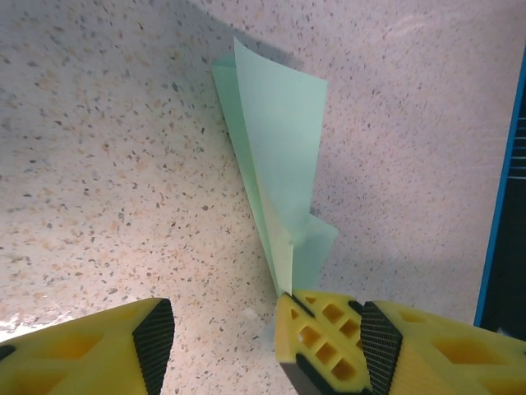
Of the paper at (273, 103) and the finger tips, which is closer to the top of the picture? the paper at (273, 103)
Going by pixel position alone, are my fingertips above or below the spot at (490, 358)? above
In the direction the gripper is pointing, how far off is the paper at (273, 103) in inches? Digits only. 6
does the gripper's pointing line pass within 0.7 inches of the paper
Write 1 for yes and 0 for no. 0
